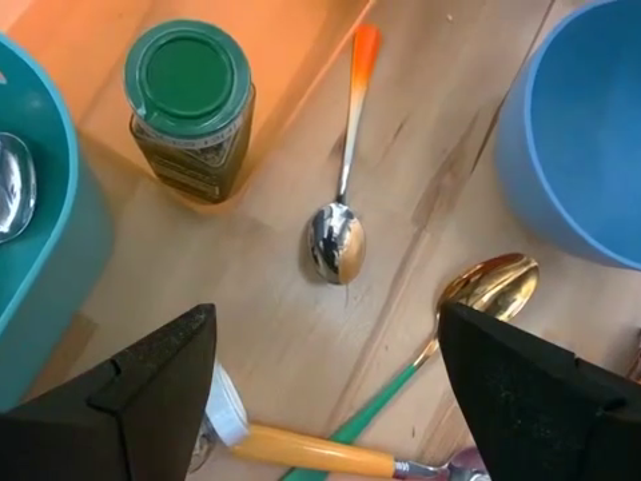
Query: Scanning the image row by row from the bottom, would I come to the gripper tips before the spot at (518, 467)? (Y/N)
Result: N.
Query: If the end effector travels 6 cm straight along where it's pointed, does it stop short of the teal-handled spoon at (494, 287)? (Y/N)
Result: Y
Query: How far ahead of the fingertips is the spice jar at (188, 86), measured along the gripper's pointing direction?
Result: 6.2 cm from the fingertips.
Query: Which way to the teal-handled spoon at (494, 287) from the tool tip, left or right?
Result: Easy: right.
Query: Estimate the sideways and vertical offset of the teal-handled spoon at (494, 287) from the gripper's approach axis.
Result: It's 10.6 cm to the right and 5.2 cm down in the gripper's frame.
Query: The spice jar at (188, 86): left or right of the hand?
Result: Left!
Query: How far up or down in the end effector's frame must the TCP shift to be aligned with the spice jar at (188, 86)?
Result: For the arm to point straight at the spice jar at (188, 86), its up/down shift in the gripper's frame is 5.6 cm up.
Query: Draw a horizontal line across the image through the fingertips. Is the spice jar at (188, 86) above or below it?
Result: The spice jar at (188, 86) appears above the fingertips in the image.
